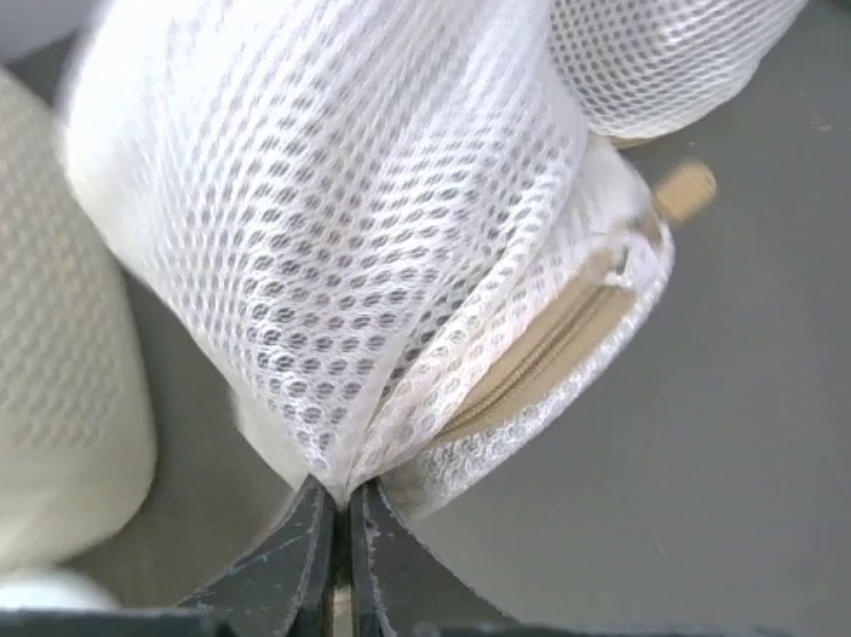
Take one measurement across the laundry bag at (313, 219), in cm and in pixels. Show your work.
Real span: about 9.5 cm
Endpoints: (186, 325), (546, 27)
Span in pixels = sqrt((546 - 186)^2 + (325 - 27)^2) = 467 px
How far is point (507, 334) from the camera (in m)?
0.131
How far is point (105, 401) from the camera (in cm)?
28.2
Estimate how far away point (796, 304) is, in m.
0.273
